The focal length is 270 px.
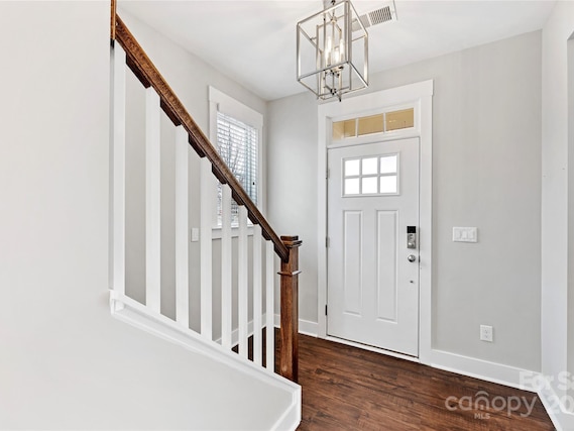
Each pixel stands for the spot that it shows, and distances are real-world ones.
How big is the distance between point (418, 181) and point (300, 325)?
189 centimetres

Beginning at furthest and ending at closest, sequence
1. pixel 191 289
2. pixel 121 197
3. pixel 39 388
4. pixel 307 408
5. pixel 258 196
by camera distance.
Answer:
pixel 258 196, pixel 191 289, pixel 307 408, pixel 121 197, pixel 39 388

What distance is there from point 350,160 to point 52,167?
2384 mm

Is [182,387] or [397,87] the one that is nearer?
[182,387]

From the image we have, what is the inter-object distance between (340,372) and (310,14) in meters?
2.63

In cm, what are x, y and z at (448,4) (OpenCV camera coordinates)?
(103, -134, 169)

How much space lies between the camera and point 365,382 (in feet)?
6.70

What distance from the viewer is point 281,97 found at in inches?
121

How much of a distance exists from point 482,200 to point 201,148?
82.7 inches

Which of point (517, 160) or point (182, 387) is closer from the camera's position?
point (182, 387)

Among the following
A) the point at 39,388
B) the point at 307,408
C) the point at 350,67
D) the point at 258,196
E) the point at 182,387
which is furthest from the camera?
the point at 258,196

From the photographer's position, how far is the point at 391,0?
5.30 ft

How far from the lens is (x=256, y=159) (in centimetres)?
306

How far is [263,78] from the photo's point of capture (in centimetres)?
268

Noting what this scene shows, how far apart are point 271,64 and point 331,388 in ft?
8.73

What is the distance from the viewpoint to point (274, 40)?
2.11 metres

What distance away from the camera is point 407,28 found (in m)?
1.92

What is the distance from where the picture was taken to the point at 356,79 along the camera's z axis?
258 cm

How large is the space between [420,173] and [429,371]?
162 cm

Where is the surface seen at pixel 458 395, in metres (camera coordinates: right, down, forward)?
(1.20, 1.25, 1.85)

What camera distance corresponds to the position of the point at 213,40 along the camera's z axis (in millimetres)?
2153

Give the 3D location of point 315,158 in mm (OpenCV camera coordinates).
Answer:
(303, -590, 2851)

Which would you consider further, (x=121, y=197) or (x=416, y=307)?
(x=416, y=307)
